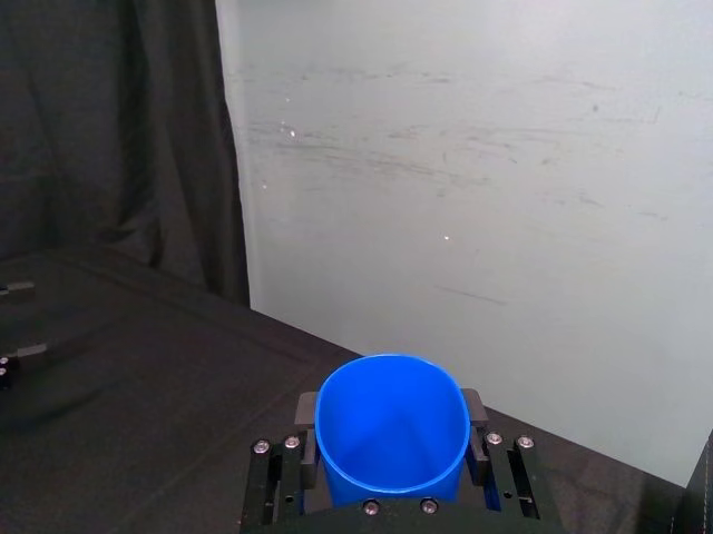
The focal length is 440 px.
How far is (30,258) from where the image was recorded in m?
0.715

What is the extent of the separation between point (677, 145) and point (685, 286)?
6.74 inches

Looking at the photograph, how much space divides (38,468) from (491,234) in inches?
23.14

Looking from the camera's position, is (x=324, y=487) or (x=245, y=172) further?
(x=245, y=172)

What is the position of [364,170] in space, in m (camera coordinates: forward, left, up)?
(0.743, -0.007, 0.175)

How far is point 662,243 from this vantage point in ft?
1.746

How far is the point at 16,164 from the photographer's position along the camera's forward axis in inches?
26.78

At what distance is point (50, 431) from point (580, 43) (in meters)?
0.683

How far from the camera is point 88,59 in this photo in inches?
27.47

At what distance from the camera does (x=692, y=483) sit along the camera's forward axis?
27.9 centimetres

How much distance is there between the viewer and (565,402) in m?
0.676

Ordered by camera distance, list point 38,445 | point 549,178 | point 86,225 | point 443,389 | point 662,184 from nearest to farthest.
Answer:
point 443,389 → point 38,445 → point 662,184 → point 549,178 → point 86,225

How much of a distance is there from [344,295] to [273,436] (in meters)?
0.502

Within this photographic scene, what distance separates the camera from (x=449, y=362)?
0.779 m

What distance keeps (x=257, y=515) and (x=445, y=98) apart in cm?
61.0

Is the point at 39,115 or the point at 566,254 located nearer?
the point at 566,254

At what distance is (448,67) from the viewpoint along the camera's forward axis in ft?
2.000

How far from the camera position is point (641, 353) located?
1.928 ft

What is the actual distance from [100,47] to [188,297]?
453 mm

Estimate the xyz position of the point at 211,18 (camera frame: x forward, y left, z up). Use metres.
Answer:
(0.773, 0.266, 0.456)

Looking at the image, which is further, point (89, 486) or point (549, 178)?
point (549, 178)

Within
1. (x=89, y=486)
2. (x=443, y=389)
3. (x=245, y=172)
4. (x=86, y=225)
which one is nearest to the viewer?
(x=443, y=389)

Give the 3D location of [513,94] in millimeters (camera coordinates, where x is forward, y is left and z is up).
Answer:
(575, -200, 238)
